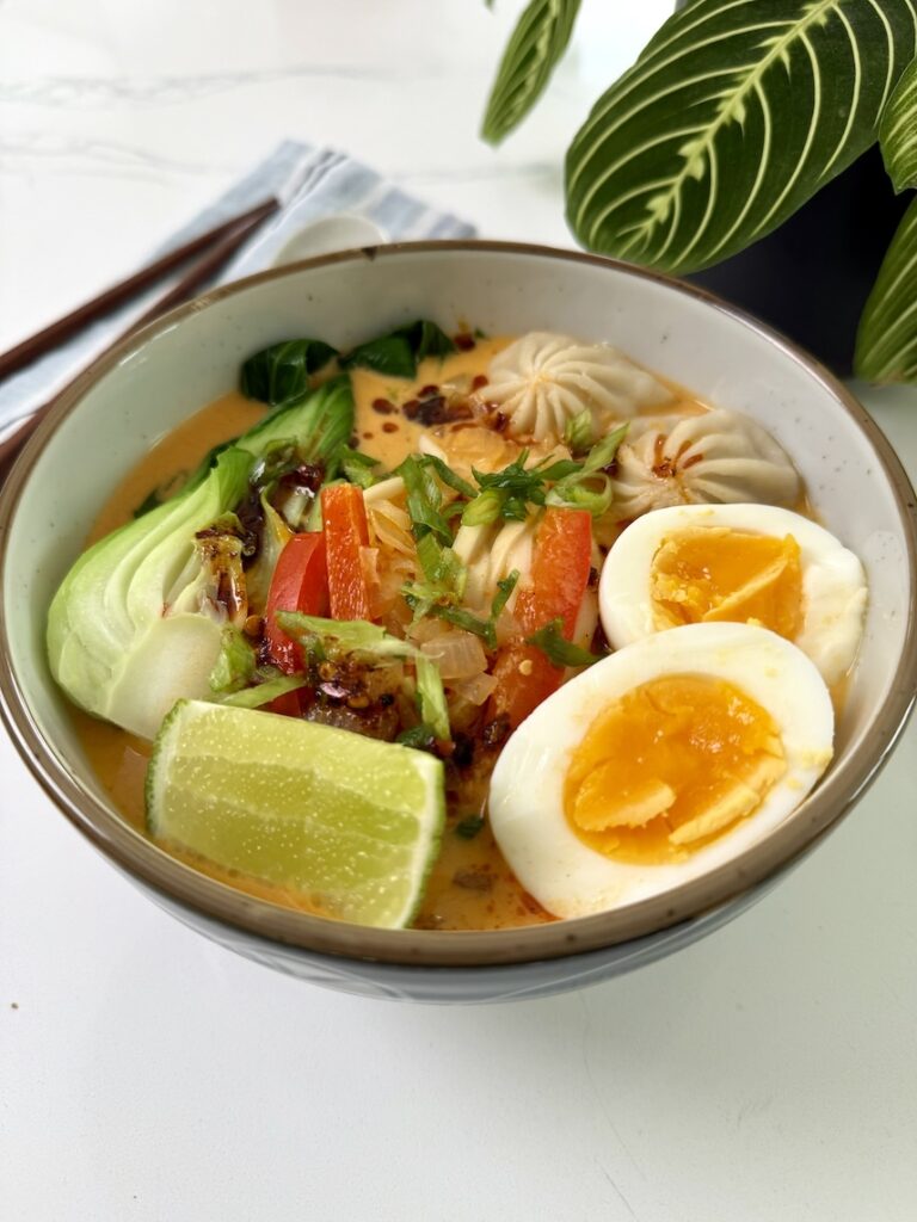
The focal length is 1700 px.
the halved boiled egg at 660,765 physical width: 1.5 inches.
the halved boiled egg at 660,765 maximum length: 2.3 inches.
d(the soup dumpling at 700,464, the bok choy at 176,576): 3.9 inches.
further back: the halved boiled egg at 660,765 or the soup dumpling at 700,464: The soup dumpling.
